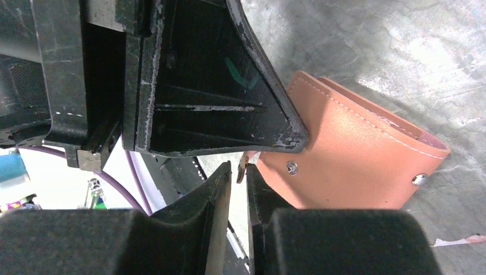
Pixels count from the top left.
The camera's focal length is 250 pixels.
Looking through the camera, the wallet is about 114 mm away.
Compared with the jaws, the wallet is off to the right.
